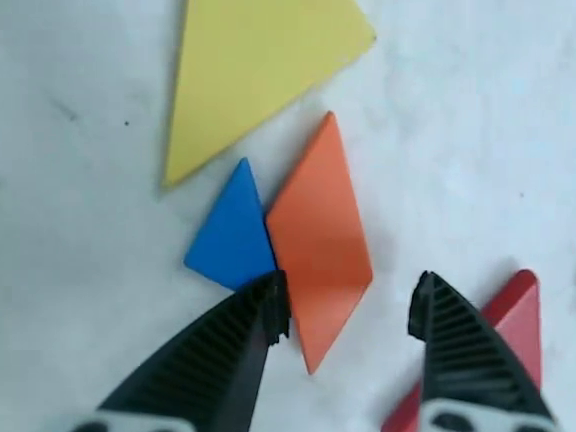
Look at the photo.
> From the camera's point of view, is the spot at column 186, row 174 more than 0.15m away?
No.
